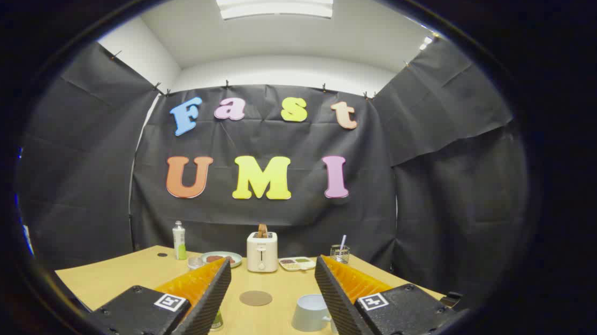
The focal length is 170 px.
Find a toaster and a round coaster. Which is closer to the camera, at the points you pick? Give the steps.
Toaster: at (262, 251), depth ≈ 61.3 cm
Round coaster: at (255, 298), depth ≈ 38.9 cm
Depths: 38.9 < 61.3
Closer to the camera: round coaster
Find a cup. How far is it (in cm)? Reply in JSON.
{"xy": [311, 312], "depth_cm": 22.5}
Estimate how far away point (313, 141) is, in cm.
101.5
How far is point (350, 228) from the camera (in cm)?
95.3
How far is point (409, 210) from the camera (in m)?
0.837
